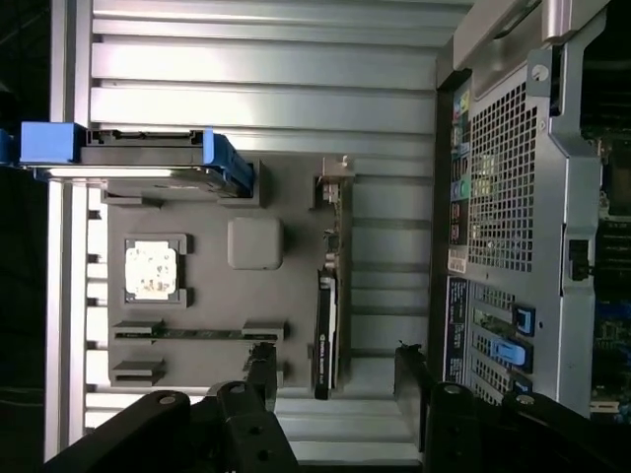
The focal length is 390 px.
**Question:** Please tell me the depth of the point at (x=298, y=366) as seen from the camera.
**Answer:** 35.0cm

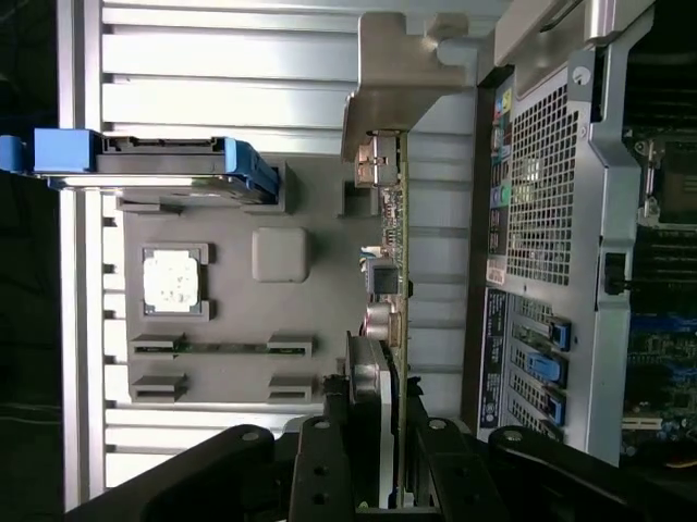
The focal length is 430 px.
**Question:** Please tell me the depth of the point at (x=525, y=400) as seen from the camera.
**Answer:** 31.1cm

